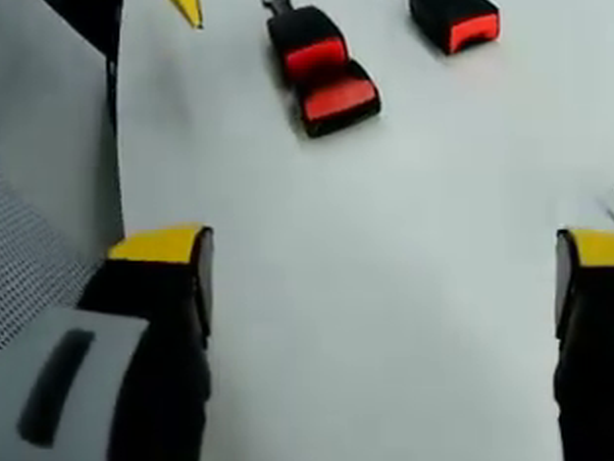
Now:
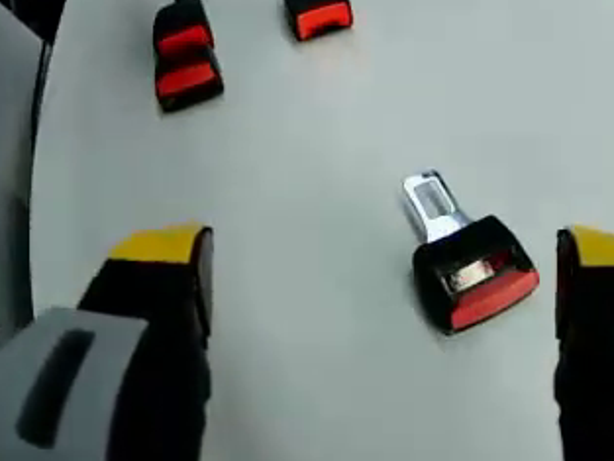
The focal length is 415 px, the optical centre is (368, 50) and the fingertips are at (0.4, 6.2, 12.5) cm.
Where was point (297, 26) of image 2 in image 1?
[445, 39]
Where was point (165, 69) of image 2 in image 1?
[306, 88]
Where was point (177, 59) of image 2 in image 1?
[312, 77]
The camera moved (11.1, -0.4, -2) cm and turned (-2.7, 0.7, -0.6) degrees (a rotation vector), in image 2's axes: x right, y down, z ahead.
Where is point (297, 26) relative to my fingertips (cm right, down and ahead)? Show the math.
Same point in image 1: (445, 39)
Lens distortion: small
With the camera's turn undone = (445, 39) rotated by (2.7, -0.7, 0.6) degrees = (440, 20)
Disparity in x = 440 - 297 = 143 px
Pixels from centre = 440 - 368 = 72 px
Depth = (focal length · move right - pixels from centre · move ahead) / disparity = (415 · 11.1 - 72 · (-2)) / 143 = (4606.5 - (-144)) / 143 = 4750.5 / 143 = 33.2 cm
Right of the camera = (x - centre x) · depth / focal length = (297 - 368) · 33.2 / 415 = -5.7 cm
Down from the camera = (y - centre y) · depth / focal length = (26 - 50) · 33.2 / 415 = -1.9 cm
From the fingertips = (right, down, depth) - fingertips = (-5.7, -1.9, 33.2) - (0.4, 6.2, 12.5) = (-6.1, -8.1, 20.7) cm
Would closing now pinch that exact spot? no
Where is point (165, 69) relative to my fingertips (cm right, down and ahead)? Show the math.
Same point in image 1: (306, 88)
Lens distortion: too large to triangulate
Depth by eye ≈ 27.7 cm
Right of the camera ≈ -14.8 cm
Down from the camera ≈ 1.4 cm
From the fingertips = (right, down, depth) - fingertips = (-14.8, 1.4, 27.7) - (0.4, 6.2, 12.5) = (-15.2, -4.8, 15.2) cm
Would closing now pinch that exact spot? no
